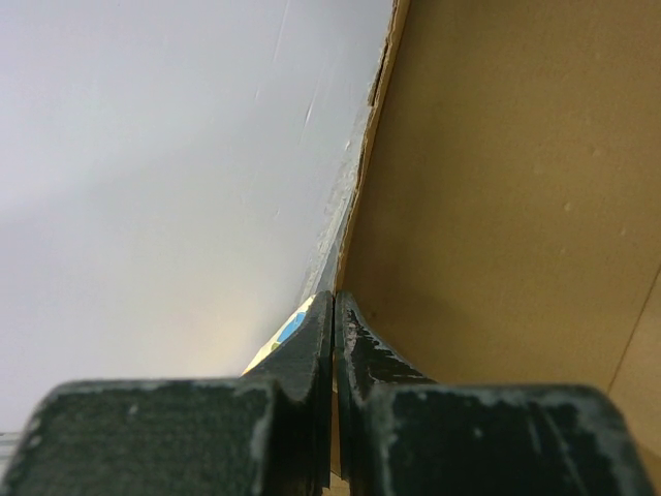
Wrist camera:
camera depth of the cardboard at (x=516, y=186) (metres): 0.19
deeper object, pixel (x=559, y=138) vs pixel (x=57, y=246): pixel (x=57, y=246)
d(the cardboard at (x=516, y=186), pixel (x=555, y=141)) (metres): 0.03
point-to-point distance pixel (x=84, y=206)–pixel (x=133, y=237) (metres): 0.07
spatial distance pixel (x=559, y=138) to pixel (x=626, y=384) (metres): 0.14
